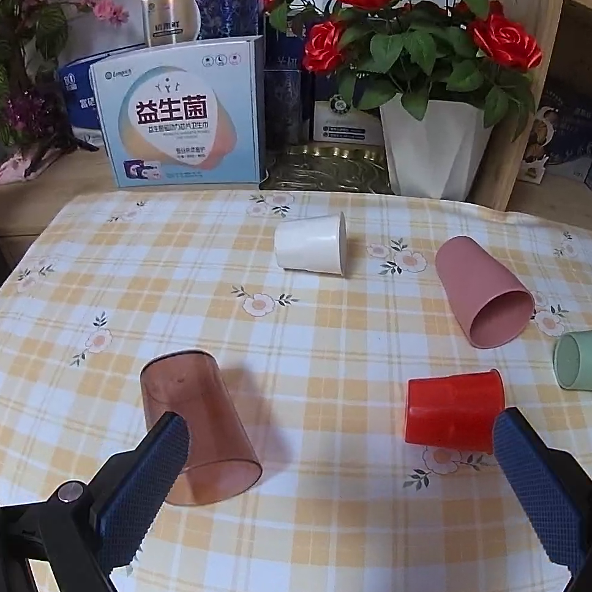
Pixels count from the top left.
Please check if the white cup at pixel (305, 243)'s width goes beyond 5 cm. Answer: Yes.
How much is the distance from the pink cup at pixel (499, 315) to the white cup at pixel (305, 243)? Tell me briefly. Answer: 20.5 cm or so.
What's nearer the camera in this picture, the white cup at pixel (305, 243) or the red cup at pixel (451, 412)? Tell me briefly. Answer: It looks like the red cup is nearer.
Give me the range from the camera to the pink cup at pixel (499, 315). Tell me briefly. Answer: Estimated at 35.3 cm.
